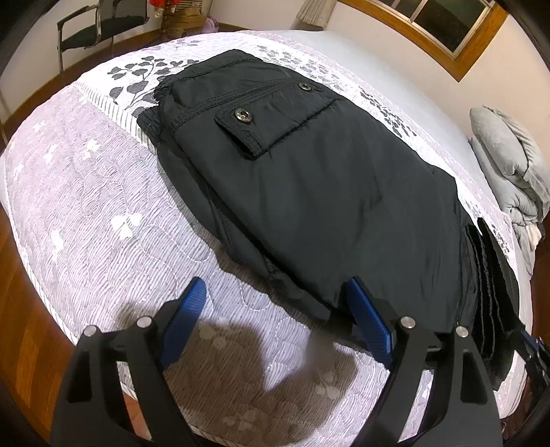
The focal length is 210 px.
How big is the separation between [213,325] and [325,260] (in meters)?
0.071

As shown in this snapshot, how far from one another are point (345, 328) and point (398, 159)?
15.6 centimetres

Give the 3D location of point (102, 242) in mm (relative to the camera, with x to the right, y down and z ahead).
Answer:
(-108, 10, 98)

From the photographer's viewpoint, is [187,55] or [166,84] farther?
[187,55]

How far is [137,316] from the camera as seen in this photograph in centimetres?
9.1

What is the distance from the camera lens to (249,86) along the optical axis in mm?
135

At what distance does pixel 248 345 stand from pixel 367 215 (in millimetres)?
110

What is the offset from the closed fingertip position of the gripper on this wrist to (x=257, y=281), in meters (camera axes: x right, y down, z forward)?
(-0.011, -0.001, -0.005)

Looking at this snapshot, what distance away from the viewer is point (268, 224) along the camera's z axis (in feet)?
0.345

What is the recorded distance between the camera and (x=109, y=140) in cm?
12.5

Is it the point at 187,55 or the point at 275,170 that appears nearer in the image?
the point at 275,170

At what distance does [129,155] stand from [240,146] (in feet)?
0.309

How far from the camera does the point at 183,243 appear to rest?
0.390 ft

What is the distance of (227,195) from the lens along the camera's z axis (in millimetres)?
105

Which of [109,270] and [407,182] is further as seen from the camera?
[407,182]

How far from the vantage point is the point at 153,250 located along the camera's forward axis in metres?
0.110

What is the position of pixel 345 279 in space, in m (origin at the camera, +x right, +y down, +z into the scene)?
(0.039, 0.030, 0.112)

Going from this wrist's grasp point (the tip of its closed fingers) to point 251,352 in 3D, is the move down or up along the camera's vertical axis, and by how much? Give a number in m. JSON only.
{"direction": "down", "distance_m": 0.037}

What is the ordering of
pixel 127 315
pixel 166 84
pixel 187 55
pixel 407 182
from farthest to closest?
pixel 187 55
pixel 407 182
pixel 166 84
pixel 127 315

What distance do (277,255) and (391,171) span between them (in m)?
0.128

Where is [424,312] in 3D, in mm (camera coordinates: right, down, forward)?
(111, 65, 120)

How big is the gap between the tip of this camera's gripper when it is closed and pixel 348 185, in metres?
0.078

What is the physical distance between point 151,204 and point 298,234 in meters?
0.096

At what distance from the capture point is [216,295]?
113 millimetres

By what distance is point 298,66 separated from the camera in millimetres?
328

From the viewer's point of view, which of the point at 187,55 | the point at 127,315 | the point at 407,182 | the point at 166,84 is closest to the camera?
the point at 127,315

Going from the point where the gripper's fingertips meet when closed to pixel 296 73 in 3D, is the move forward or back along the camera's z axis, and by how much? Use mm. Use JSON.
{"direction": "forward", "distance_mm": 45}
